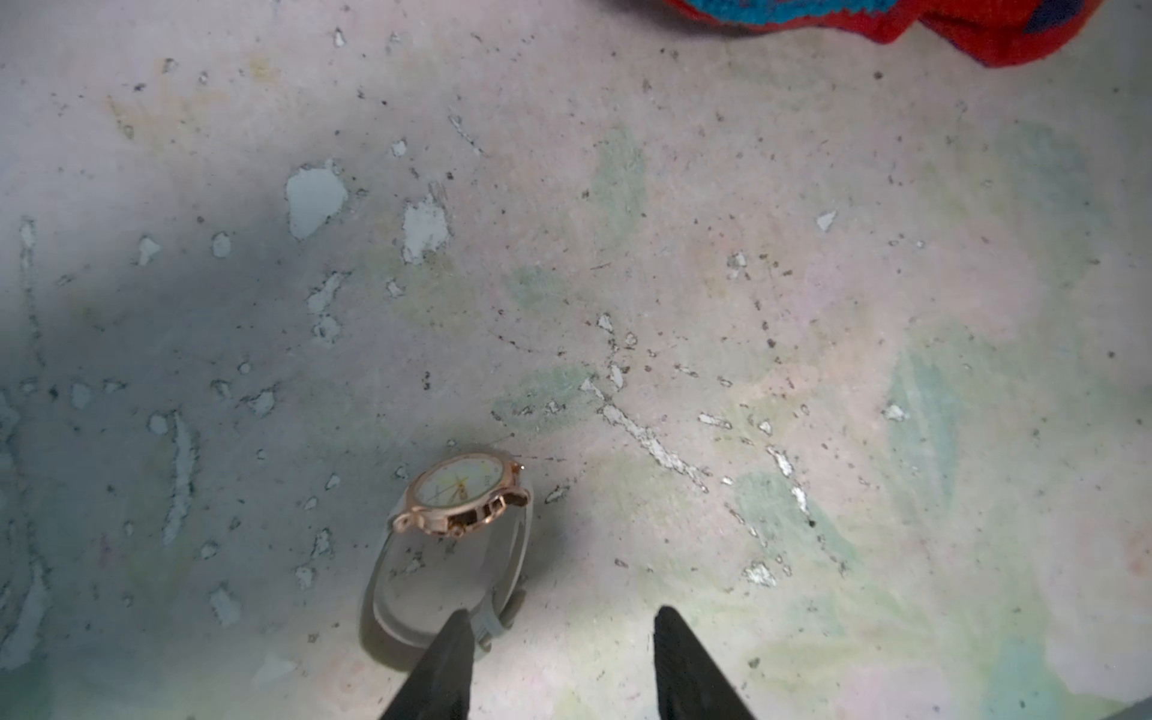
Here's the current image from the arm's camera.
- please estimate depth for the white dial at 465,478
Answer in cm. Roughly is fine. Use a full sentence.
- Relative to the camera, the white dial at 465,478 sits at a depth of 12 cm.
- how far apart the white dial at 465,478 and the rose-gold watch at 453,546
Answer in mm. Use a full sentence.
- The distance of the white dial at 465,478 from the rose-gold watch at 453,546 is about 25 mm.
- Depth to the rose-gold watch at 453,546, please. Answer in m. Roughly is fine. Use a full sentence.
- From the viewpoint of this photo, the rose-gold watch at 453,546 is 0.13 m away.
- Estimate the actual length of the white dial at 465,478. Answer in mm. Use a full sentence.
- The longest measurement of the white dial at 465,478 is around 26 mm.
